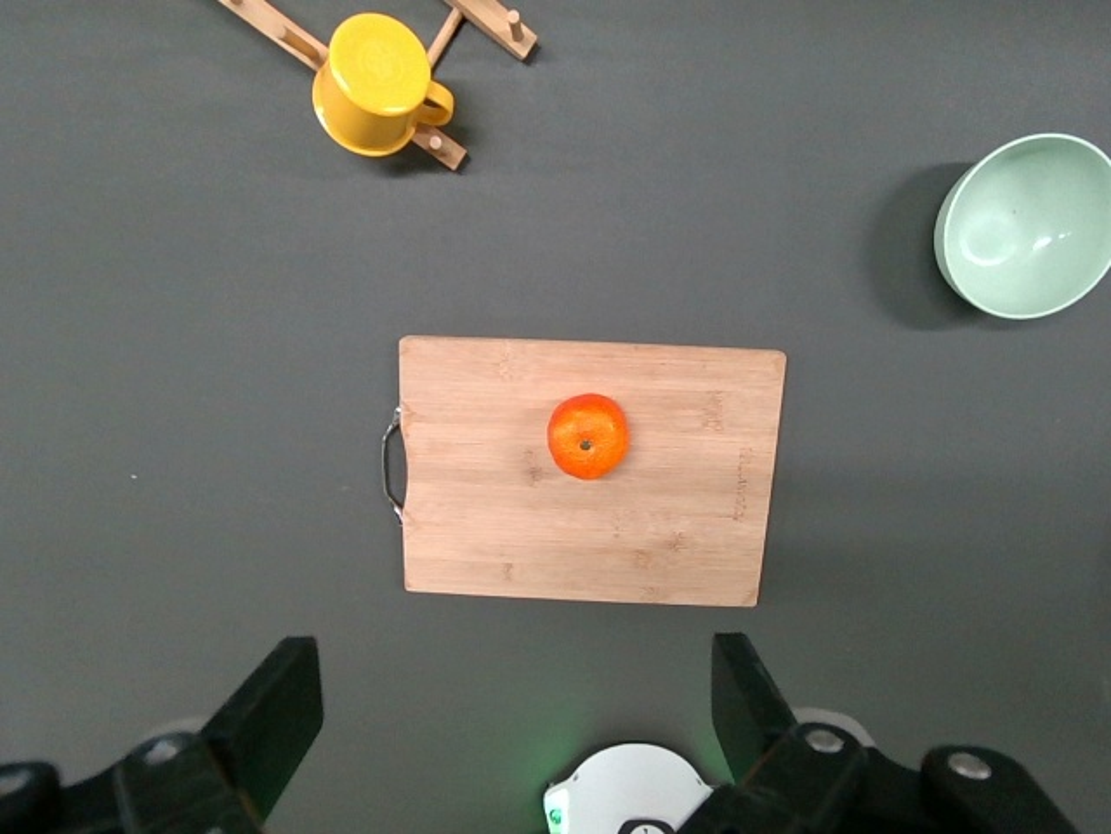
Which would a vertical shutter slit moving right-to-left across the frame expose first, the yellow cup or the orange seen at (587, 426)?
=> The orange
If the orange seen at (587, 426) were pushed sideways until it fit snugly against the yellow cup, which way would it travel in the photo, left or right?
=> Left
If the wooden board seen at (669, 529) rested centered on top of the orange seen at (587, 426), would it hide the orange seen at (587, 426) from a camera looking straight down?
=> Yes
If each object's y is its pixel distance from the top edge of the image, which is farther from zero, the orange seen at (587, 426) or the yellow cup?
=> The orange
Claim one: the orange seen at (587, 426) is longer than the wooden board seen at (669, 529). Claim two: the orange seen at (587, 426) is shorter than the wooden board seen at (669, 529). Which one can be accepted, claim one or claim two?
=> Claim two
